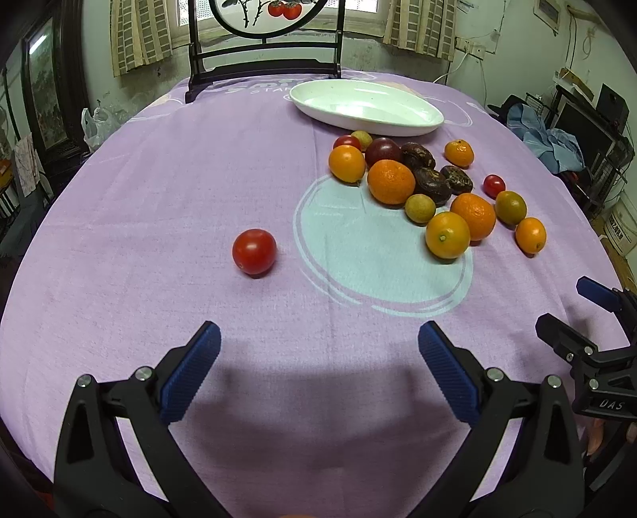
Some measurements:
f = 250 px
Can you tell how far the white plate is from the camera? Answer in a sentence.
Its depth is about 372 mm.

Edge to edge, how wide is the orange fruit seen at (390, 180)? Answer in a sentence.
It measures about 43 mm.

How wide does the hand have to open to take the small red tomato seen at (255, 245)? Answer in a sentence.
I'd say 29 mm.

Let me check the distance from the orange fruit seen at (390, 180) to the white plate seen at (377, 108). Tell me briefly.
approx 265 mm

